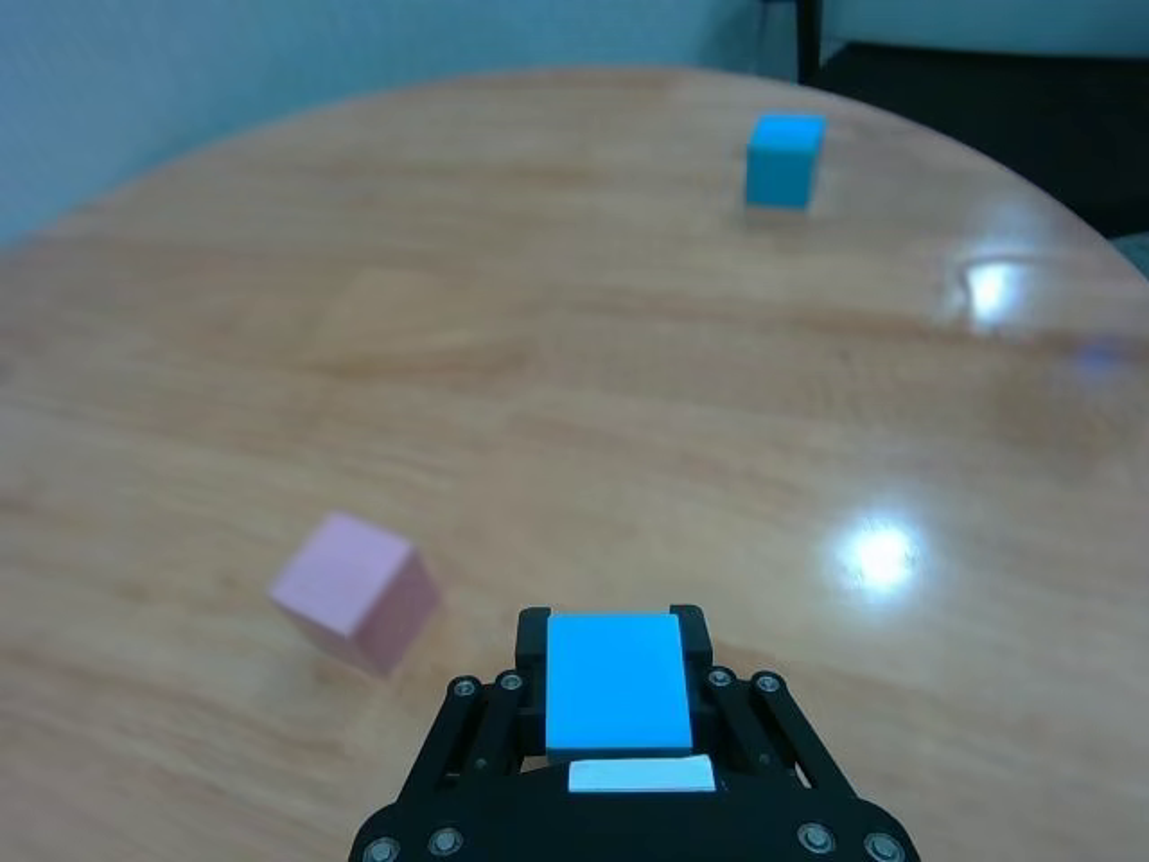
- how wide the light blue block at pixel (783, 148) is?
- Approximately 1.2 inches.
